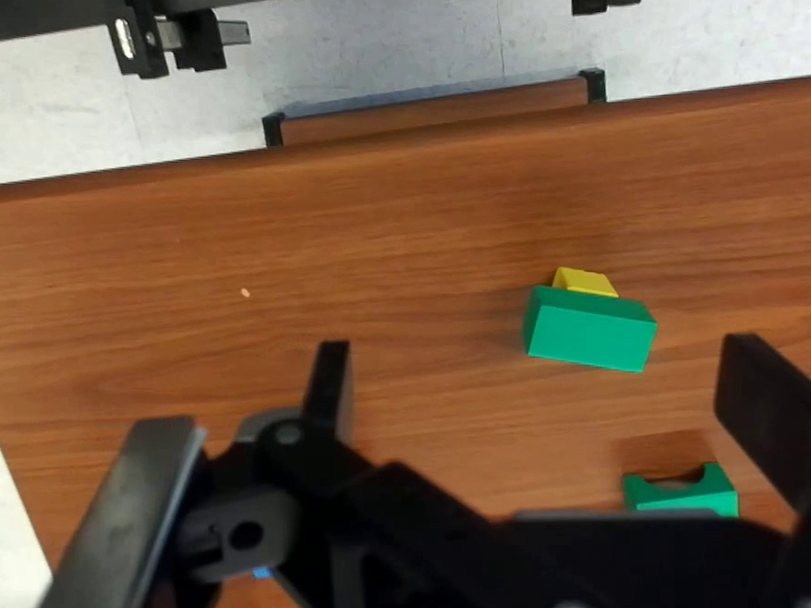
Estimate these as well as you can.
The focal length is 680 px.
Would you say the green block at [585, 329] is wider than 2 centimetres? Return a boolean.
true
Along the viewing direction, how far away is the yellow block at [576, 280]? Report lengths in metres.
0.375 metres
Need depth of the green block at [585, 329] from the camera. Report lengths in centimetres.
34.1 centimetres
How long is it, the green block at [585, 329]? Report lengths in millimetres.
64 millimetres
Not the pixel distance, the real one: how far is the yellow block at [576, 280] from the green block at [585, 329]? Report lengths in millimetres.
43 millimetres
